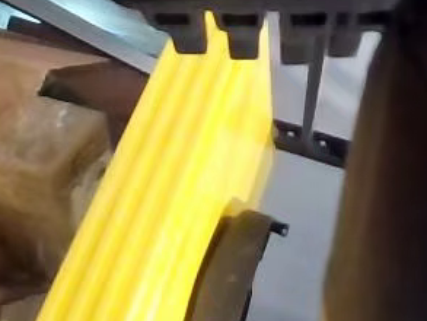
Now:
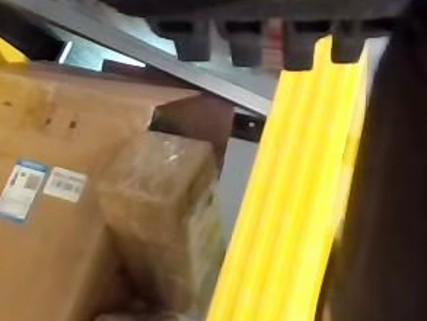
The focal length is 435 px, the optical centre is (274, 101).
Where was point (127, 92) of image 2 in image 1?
[20, 53]
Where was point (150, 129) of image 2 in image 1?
[40, 93]
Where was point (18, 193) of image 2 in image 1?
out of view
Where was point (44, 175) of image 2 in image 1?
out of view
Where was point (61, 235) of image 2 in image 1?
out of view
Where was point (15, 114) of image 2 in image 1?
out of view
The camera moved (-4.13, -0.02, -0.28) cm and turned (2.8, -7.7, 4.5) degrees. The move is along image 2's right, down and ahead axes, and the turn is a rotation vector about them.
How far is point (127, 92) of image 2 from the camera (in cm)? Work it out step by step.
Same point in image 1: (20, 53)
Lens distortion: small
Corrected for the turn = (20, 53) rotated by (-2.8, 7.7, -4.5) degrees = (92, 93)
Disparity in x = 92 - 127 = -35 px
Pixels from centre = 92 - 274 = -182 px
Depth = (focal length * move right - pixels from centre * move ahead) / disparity = (435 * (-4.13) - (-182) * (-0.28)) / (-35) = (-1796.55 - 50.96) / (-35) = -1847.51 / (-35) = 52.8 cm
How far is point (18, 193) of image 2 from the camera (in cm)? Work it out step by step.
Same point in image 1: out of view, so can't triangulate
Depth by eye ≈ 48.4 cm
